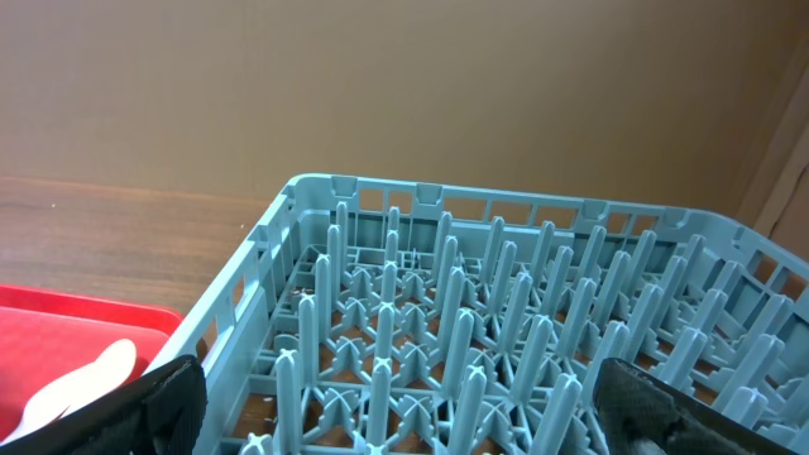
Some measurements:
Looking down the gripper's axis, the fingertips are behind the red tray seen at (60, 327) by 20.2 cm.
Relative to my fingers, the red tray seen at (60, 327) is on my left.
